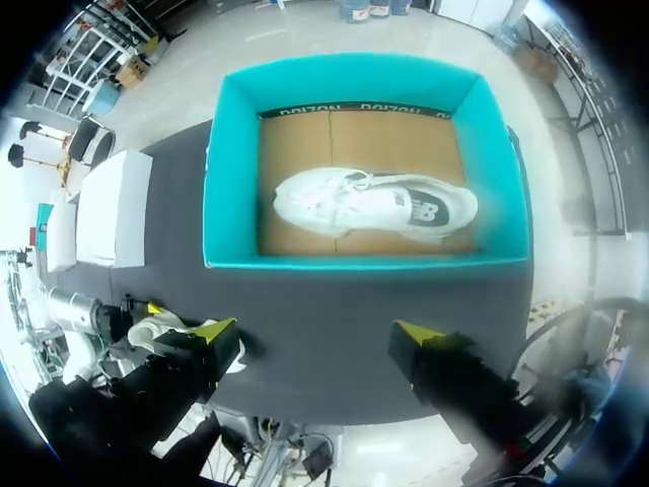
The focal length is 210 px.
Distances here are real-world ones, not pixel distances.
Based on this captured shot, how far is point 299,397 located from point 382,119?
1.903 feet

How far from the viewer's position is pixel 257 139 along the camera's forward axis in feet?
1.189

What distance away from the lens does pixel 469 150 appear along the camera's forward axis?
288 millimetres

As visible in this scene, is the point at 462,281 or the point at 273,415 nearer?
the point at 462,281

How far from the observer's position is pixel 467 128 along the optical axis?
0.271m

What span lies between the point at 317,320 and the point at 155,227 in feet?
1.433

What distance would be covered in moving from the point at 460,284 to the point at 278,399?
44.0 cm

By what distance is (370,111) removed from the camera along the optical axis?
0.344m

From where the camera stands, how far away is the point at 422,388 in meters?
0.067

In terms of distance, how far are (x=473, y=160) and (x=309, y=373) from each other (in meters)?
0.499

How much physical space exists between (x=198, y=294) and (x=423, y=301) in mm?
444

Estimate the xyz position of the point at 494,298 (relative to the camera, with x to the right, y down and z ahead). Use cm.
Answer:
(35.8, 11.0, 31.4)

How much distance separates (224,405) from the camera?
0.393 meters

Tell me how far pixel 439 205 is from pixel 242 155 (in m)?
0.322

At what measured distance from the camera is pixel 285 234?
1.188 feet

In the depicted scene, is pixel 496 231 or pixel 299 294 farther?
pixel 299 294

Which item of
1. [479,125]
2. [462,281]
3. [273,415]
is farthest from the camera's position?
[273,415]

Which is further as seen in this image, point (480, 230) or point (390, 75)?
point (480, 230)

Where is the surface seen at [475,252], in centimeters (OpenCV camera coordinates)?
(28.3, 1.3, 31.0)

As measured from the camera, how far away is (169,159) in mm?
410

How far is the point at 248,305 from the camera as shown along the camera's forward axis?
0.379 metres

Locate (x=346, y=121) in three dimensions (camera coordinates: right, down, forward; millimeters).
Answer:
(53, -230, 350)

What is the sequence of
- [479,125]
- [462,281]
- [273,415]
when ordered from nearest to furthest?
[479,125] < [462,281] < [273,415]
